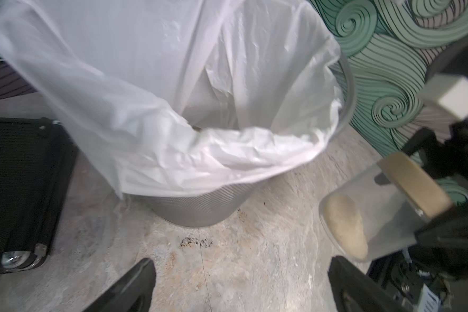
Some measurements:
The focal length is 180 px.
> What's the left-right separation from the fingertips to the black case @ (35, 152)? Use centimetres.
30 cm to the left, approximately.
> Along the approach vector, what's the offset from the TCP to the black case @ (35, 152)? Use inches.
The black case @ (35, 152) is 7 in ahead.
